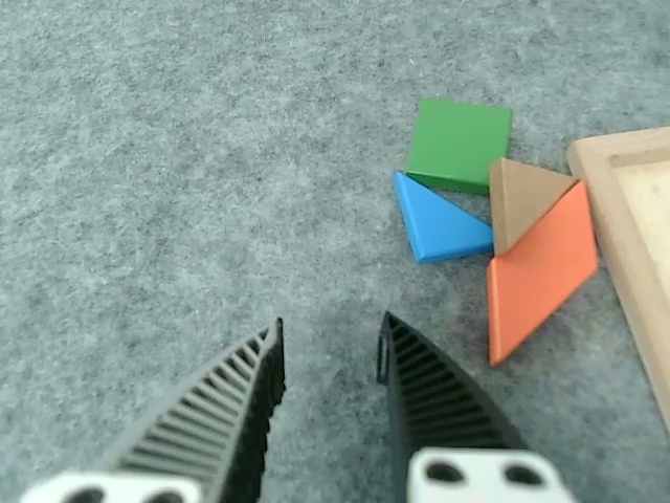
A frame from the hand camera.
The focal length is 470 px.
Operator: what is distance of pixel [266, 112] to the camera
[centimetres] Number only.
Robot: 18
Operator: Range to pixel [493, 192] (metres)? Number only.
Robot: 0.15
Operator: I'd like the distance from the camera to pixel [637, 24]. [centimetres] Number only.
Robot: 20
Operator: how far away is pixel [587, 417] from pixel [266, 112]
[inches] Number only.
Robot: 6
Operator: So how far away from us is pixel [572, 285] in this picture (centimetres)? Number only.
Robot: 14
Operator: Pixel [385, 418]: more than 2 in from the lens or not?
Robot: yes
